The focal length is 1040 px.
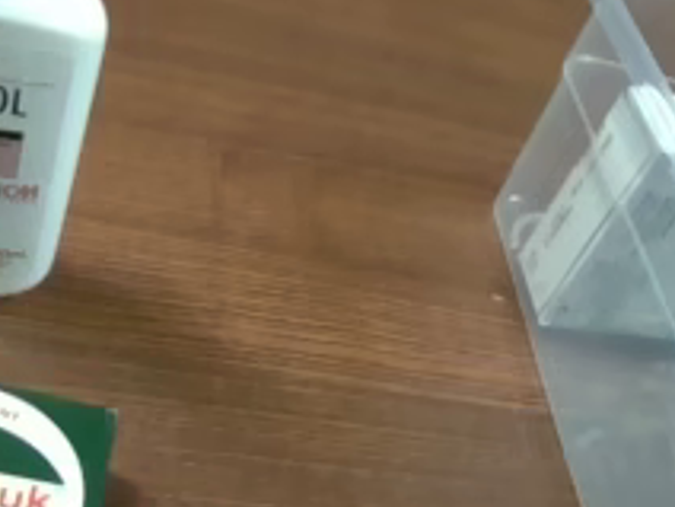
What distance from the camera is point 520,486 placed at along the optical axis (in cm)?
30.9

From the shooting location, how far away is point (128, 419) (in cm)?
27.6

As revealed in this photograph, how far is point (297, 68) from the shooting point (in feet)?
1.415

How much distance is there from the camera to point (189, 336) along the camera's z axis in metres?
0.304

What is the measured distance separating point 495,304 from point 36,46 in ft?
0.635

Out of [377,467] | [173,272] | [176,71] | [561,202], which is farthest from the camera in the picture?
[176,71]

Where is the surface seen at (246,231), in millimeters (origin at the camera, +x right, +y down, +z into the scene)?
(-31, -7, 348)

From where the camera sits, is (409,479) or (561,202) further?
(561,202)

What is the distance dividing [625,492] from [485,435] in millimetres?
47

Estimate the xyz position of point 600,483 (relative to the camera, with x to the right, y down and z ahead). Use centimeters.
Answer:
(7.7, 6.8, 30.4)

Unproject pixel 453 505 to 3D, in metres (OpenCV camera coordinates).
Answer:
(0.033, 0.073, 0.295)

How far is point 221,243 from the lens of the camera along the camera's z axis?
0.338 m

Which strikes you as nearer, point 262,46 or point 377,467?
point 377,467

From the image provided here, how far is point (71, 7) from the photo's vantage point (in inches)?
9.16

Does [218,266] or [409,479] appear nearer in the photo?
[409,479]

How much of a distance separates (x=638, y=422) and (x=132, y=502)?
0.141m

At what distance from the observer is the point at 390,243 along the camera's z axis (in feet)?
1.212

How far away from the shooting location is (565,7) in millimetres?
565

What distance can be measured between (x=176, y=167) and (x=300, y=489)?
13.1 centimetres

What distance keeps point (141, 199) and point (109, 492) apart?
0.372 ft

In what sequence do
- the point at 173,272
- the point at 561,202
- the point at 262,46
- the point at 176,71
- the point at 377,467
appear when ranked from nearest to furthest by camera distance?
the point at 377,467 → the point at 173,272 → the point at 561,202 → the point at 176,71 → the point at 262,46

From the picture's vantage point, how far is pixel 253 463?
280 millimetres

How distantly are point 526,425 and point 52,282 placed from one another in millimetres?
153
